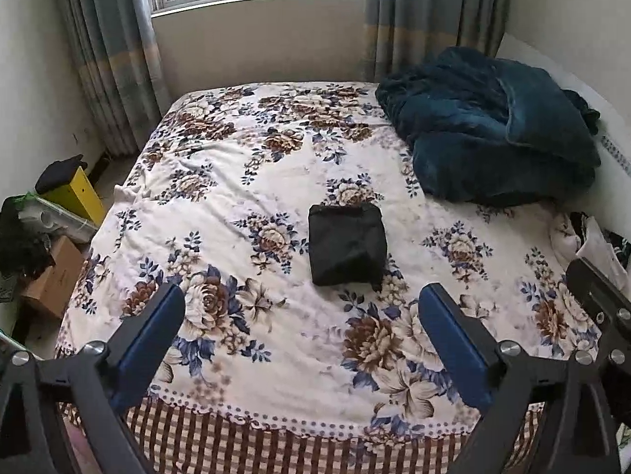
### Not the length, the width: how wide is the dark garment at column 347, row 241, in centimetres?
20.4

### depth from camera for the dark teal blanket
(in centimetres)
80.7

### Tell me the distance between the camera and the floral bedspread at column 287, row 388. (in centimetres)
54.5

### How far is the dark garment at column 347, row 241 located from the floral bedspread at column 287, row 388, in centimetres?
39.5

